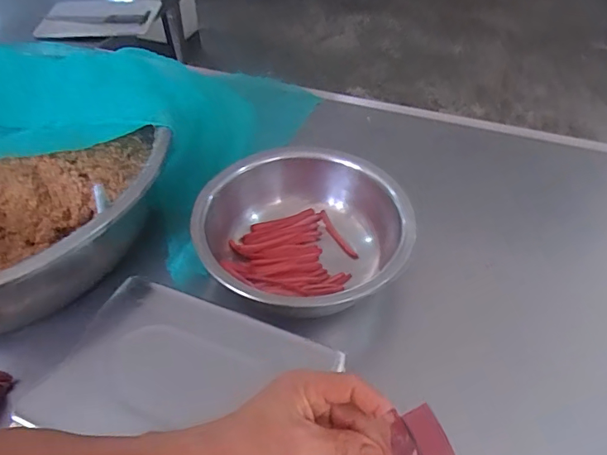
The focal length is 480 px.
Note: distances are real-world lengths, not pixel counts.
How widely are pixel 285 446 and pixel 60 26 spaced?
4.581 feet

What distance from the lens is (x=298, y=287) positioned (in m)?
0.756

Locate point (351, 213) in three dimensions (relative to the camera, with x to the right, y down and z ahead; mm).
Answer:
(82, -24, 832)

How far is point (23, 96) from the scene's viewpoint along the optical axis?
0.877 m

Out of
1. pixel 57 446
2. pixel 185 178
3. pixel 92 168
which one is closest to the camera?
pixel 57 446

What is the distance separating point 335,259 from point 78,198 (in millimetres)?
441

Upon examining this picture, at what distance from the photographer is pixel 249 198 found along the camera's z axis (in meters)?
0.843

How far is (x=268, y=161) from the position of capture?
2.756 ft

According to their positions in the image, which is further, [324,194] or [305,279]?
[324,194]

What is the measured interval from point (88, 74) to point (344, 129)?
572 mm

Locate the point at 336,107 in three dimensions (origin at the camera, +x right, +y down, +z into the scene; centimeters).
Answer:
(7.8, -28.5, 114.6)

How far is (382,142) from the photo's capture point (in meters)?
1.144

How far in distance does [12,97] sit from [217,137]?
0.399 m

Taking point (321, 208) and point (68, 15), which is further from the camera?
point (68, 15)

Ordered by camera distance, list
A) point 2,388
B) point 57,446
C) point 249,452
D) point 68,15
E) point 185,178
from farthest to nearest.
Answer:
point 68,15
point 185,178
point 2,388
point 57,446
point 249,452

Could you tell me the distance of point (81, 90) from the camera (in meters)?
0.866

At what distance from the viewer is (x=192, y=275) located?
789mm

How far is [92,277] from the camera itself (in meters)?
0.752

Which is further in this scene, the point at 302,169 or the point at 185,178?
the point at 185,178

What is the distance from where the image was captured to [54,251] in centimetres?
56.7

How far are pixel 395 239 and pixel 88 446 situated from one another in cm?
49.7

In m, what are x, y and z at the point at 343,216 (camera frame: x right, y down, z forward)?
(0.071, -0.020, 0.844)

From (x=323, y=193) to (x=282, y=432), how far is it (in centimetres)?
57.0
